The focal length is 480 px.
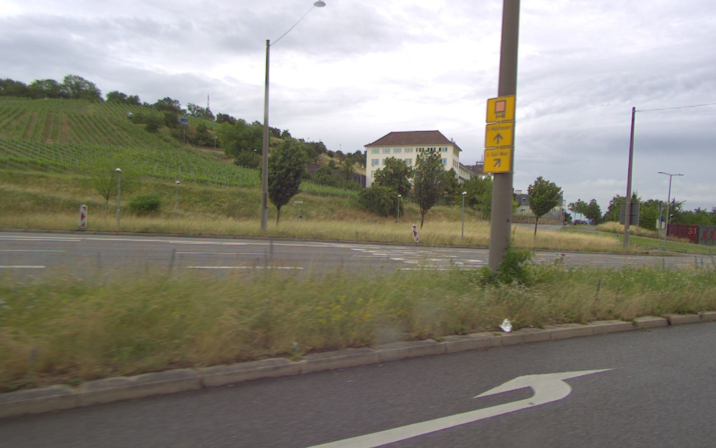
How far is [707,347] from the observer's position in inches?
254

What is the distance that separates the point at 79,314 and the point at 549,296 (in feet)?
22.0

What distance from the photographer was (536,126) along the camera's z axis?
28.6 feet

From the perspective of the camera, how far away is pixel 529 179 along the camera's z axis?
48.7 meters

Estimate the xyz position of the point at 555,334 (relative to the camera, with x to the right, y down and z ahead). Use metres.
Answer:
(2.93, 1.58, 7.21)

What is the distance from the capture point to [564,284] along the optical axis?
27.6 ft

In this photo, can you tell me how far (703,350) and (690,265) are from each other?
738 centimetres

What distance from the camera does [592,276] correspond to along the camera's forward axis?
1011 cm

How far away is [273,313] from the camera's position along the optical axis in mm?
6104

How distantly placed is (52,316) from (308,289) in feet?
9.73

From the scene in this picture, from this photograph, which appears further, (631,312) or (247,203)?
(247,203)

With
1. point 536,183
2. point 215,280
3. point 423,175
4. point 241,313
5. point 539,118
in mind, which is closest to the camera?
point 241,313

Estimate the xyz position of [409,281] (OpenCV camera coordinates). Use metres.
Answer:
(0.88, 0.95, 8.32)

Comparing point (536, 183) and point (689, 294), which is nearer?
point (689, 294)

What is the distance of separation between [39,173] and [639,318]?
60.6 metres

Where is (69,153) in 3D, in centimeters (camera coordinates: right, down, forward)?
(-4736, -1116, 7859)

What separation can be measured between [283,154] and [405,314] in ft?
104

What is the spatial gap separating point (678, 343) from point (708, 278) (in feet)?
20.7

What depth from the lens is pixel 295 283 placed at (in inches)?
291

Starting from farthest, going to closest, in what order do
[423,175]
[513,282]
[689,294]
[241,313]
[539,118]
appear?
[423,175] > [689,294] > [539,118] > [513,282] > [241,313]

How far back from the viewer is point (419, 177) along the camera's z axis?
42236mm

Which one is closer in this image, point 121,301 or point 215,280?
point 121,301

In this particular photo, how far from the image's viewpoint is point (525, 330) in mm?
6833
